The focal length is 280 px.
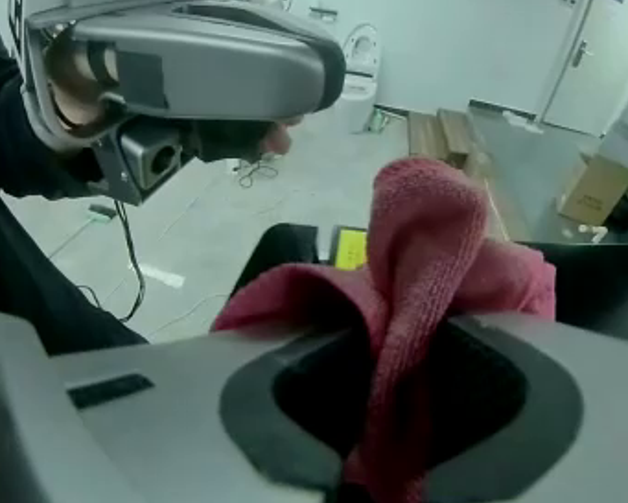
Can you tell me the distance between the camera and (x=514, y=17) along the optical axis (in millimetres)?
1625

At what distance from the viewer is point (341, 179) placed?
214.6 cm

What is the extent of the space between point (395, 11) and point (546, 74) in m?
1.94

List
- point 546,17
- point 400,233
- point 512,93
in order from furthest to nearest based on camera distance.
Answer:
1. point 512,93
2. point 546,17
3. point 400,233

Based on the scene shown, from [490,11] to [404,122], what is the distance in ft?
5.12

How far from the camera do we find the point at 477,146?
2056 millimetres

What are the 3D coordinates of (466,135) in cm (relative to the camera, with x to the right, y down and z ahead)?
(149.4, -110.6, 229.9)

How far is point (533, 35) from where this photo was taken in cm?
169.0

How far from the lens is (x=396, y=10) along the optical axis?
78.03 inches

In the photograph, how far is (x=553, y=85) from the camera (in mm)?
1999

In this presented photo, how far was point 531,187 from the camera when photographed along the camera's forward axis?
5.490ft

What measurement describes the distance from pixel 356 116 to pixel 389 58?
0.83m

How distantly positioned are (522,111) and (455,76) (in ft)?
3.30

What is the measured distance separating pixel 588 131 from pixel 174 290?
4616 mm

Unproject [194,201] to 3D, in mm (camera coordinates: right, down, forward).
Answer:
(-861, -314, 2019)

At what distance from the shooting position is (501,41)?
1867 millimetres

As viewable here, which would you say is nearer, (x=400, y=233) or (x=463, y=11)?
(x=400, y=233)

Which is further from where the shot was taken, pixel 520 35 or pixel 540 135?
pixel 540 135

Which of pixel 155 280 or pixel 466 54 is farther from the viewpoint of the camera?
pixel 466 54

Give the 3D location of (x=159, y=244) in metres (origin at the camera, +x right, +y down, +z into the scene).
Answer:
(-0.985, -0.004, 1.815)

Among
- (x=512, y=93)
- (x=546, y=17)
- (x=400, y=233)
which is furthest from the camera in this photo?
(x=512, y=93)

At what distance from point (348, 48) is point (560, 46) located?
2.44 meters

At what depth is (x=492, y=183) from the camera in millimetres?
1718
